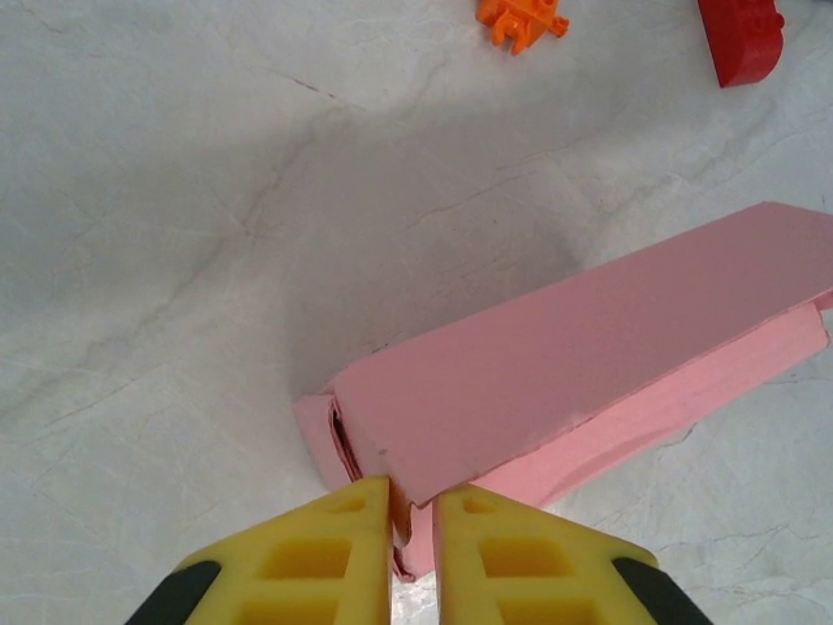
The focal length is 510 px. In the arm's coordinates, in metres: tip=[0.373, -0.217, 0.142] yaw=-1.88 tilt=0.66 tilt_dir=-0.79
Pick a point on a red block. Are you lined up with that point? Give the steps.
Red block: at (745, 35)
Going straight down, the gripper lands at: (315, 440)
Error right in the picture ≈ 0.225 m
Error up in the picture ≈ 0.206 m
Picture right, in the arm's axes = (cos(yaw), sin(yaw)) = (cos(-1.88), sin(-1.88)) = (-0.304, -0.953)
Picture up, in the arm's axes = (-sin(yaw), cos(yaw)) = (0.953, -0.304)
Move = error right × picture right + error up × picture up = 0.225 × (-0.304, -0.953) + 0.206 × (0.953, -0.304) = (0.128, -0.277) m
Goal = tip + move = (0.373, -0.217) + (0.128, -0.277) = (0.501, -0.494) m
Distance to move = √(0.128² + (-0.277)²) = 0.305 m
Lined up (within 0.02 m)? 0.305 ≥ 0.02, so no
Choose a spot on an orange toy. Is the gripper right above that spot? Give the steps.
Orange toy: at (522, 20)
Going straight down, the gripper lands at: (315, 440)
Error right in the picture ≈ 0.090 m
Error up in the picture ≈ 0.187 m
Picture right, in the arm's axes = (cos(yaw), sin(yaw)) = (cos(-1.88), sin(-1.88)) = (-0.304, -0.953)
Picture up, in the arm's axes = (-sin(yaw), cos(yaw)) = (0.953, -0.304)
Move = error right × picture right + error up × picture up = 0.090 × (-0.304, -0.953) + 0.187 × (0.953, -0.304) = (0.151, -0.143) m
Goal = tip + move = (0.373, -0.217) + (0.151, -0.143) = (0.524, -0.360) m
Distance to move = √(0.151² + (-0.143)²) = 0.208 m
Lined up (within 0.02 m)? 0.208 ≥ 0.02, so no
